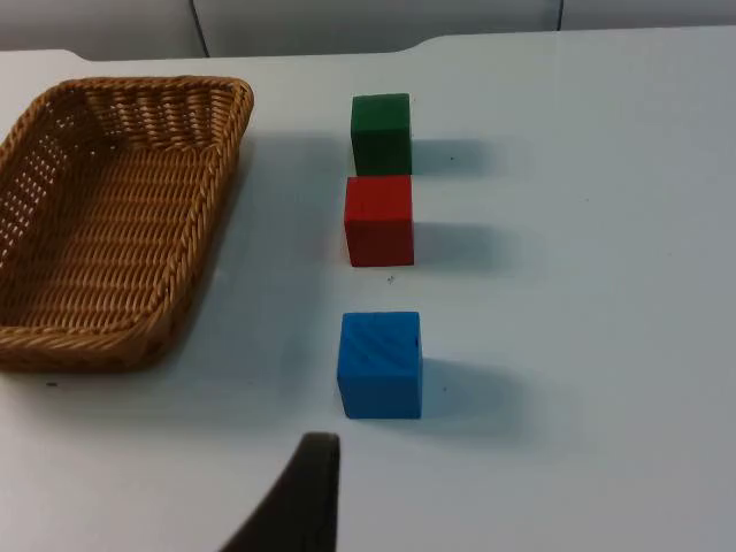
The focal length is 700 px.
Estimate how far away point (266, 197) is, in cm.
61.3
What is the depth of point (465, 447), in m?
0.435
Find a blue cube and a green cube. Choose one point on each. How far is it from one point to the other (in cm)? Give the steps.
Blue cube: at (382, 363), depth ≈ 41.8 cm
Green cube: at (382, 135), depth ≈ 56.6 cm
Difference across the image ≈ 17.1 cm
Depth difference = 56.6 − 41.8 = 14.8 cm
Total distance = √(difference across the image² + depth difference²) = √(17.1² + 14.8²) = 22.6 cm
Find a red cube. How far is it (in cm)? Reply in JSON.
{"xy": [380, 220], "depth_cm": 50.2}
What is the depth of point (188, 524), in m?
0.419
